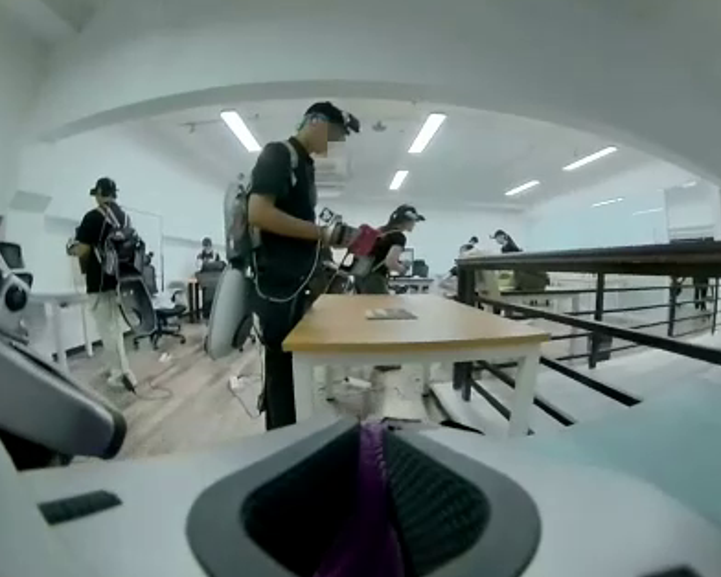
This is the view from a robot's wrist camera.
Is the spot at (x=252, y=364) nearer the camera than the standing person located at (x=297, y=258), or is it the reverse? The standing person located at (x=297, y=258)
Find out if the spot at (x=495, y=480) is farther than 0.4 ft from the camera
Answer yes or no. No
